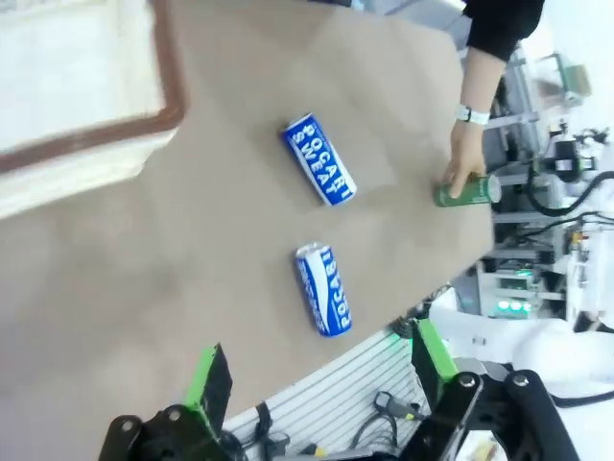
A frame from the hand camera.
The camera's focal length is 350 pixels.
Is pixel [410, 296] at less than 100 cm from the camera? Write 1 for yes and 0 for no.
1
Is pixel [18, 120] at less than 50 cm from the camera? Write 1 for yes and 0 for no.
1
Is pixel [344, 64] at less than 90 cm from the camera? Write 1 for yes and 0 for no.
1
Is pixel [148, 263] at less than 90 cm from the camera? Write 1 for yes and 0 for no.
1
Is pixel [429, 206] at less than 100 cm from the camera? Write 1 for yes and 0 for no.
1
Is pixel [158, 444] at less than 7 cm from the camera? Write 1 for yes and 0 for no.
0
